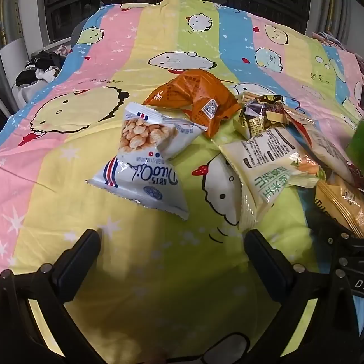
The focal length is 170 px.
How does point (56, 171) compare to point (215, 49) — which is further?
point (215, 49)

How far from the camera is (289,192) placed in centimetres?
13.0

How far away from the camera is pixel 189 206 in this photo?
0.12 meters

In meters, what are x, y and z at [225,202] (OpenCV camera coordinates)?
(0.031, 0.015, 0.122)

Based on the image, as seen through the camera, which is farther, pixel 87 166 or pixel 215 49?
pixel 215 49

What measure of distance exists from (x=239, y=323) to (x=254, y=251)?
45 mm

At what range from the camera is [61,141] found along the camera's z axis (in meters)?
0.15

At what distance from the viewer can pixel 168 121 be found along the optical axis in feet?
0.36

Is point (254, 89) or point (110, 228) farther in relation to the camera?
point (254, 89)

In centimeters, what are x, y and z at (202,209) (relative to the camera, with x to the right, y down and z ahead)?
(1.4, 1.9, 11.7)

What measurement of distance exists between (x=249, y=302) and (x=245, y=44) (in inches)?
23.48

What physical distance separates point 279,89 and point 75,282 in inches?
16.67

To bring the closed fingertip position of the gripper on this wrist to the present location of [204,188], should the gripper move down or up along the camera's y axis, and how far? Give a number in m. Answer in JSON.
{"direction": "up", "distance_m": 0.031}

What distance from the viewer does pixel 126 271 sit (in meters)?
0.09

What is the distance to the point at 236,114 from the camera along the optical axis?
0.17m

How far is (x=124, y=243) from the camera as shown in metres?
0.10

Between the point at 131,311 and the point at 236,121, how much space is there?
0.17m

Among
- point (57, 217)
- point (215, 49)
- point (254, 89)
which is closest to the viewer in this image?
point (57, 217)

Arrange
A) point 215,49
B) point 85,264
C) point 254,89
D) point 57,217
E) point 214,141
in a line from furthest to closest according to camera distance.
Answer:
point 215,49
point 254,89
point 214,141
point 57,217
point 85,264

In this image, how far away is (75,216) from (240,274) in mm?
118

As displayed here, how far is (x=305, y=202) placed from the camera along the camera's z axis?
0.12 m

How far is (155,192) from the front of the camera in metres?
0.10

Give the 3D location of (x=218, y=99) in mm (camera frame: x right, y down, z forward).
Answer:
(36, -79, 148)

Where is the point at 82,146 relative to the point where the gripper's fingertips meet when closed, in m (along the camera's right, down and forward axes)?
(-0.089, -0.070, 0.014)

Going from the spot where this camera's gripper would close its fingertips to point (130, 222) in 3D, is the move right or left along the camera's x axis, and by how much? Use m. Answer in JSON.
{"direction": "left", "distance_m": 0.027}

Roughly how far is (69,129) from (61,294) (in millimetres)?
174

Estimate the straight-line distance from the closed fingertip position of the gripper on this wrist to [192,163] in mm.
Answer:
55
